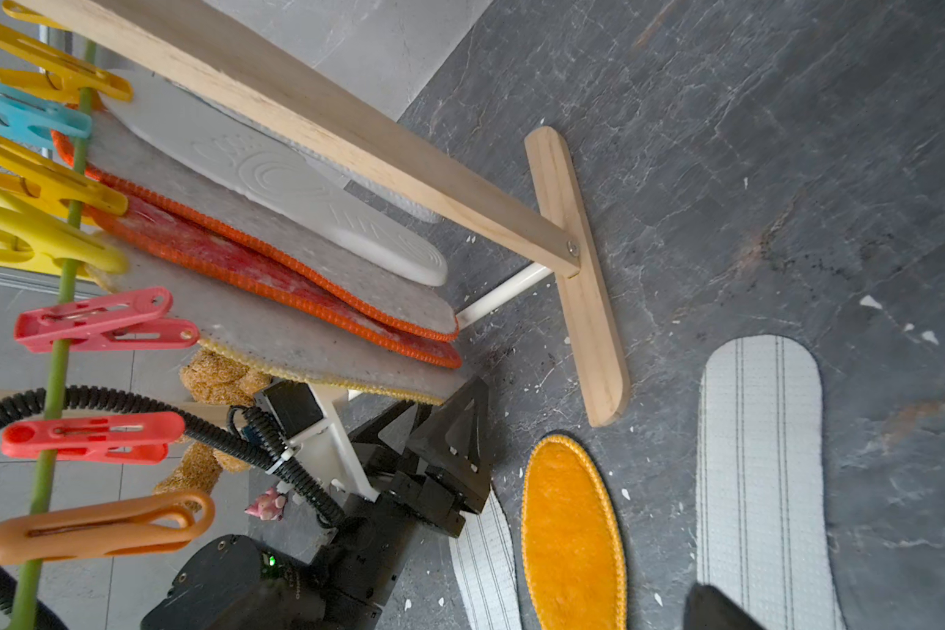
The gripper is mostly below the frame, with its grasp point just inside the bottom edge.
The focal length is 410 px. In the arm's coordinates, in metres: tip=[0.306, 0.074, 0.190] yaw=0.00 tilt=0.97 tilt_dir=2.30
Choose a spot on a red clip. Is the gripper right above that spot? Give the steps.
Red clip: at (119, 322)
Where the gripper would land: (722, 522)
Error right in the picture ~ -0.143 m
Error up in the picture ~ 0.077 m
Picture right, in the arm's axes = (cos(yaw), sin(yaw)) = (cos(0.00), sin(0.00)) = (1.000, 0.000)
Picture up, in the arm's axes = (-sin(yaw), cos(yaw)) = (0.000, 1.000)
Move = error right * picture right + error up * picture up = -0.143 * (1.000, 0.000) + 0.077 * (0.000, 1.000) = (-0.143, 0.077) m
New position = tip + move = (0.306, 0.074) + (-0.143, 0.077) = (0.163, 0.151) m
Length of the move = sqrt((-0.143)**2 + 0.077**2) = 0.162 m
Lined up (within 0.02 m)? 0.162 >= 0.02, so no
